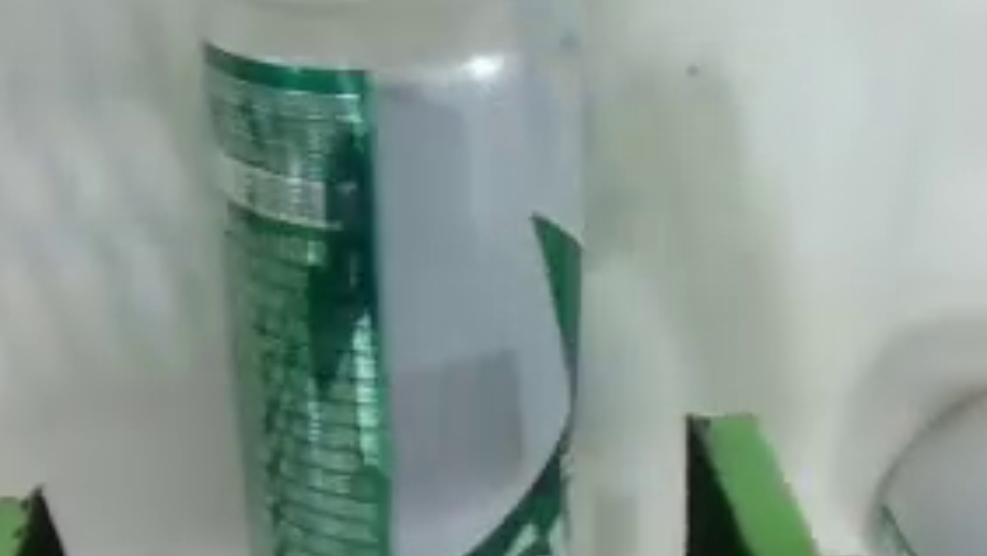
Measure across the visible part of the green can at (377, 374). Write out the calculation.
True size ≈ 4.7 cm
Edges: (232, 389), (580, 354)
Apparent size = √((580 − 232)² + (389 − 354)²) = 350 px
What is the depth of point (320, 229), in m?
0.151
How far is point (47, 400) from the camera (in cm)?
22.3
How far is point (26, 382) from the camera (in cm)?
22.2
